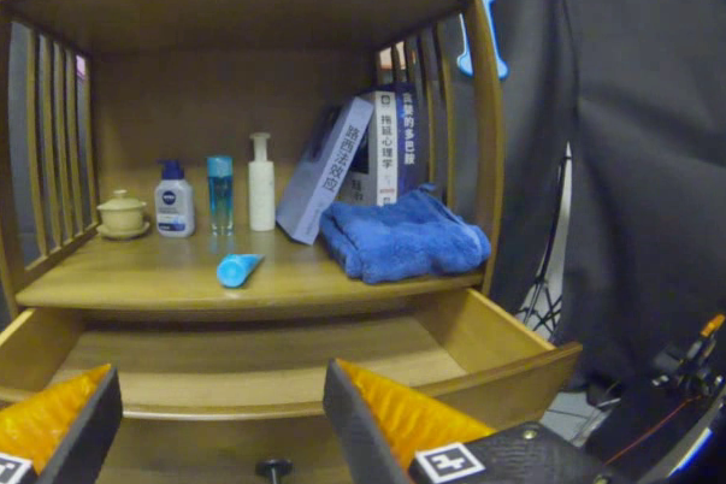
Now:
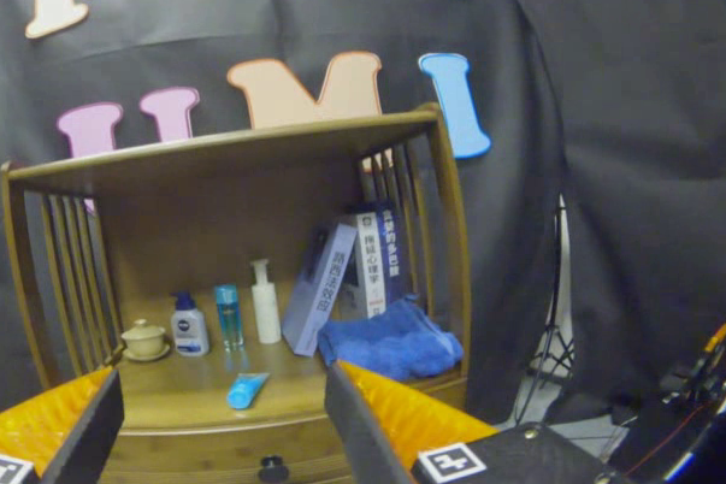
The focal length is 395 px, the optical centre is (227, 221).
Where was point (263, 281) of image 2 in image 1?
[262, 157]
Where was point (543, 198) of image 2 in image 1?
[551, 141]
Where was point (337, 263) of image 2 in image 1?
[350, 138]
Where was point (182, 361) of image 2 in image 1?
[162, 241]
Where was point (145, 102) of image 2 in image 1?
out of view
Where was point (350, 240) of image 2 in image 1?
[366, 116]
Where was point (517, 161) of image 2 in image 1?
[531, 96]
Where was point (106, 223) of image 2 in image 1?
[96, 86]
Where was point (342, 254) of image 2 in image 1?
[356, 130]
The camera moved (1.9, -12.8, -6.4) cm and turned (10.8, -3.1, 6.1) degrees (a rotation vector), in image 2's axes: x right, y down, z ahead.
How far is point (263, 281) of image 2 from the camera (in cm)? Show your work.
In image 1: (262, 157)
Lens distortion: too large to triangulate
Depth by eye: about 72.6 cm
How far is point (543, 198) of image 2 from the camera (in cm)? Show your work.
In image 1: (551, 141)
Lens distortion: too large to triangulate
Depth by eye: about 82.9 cm
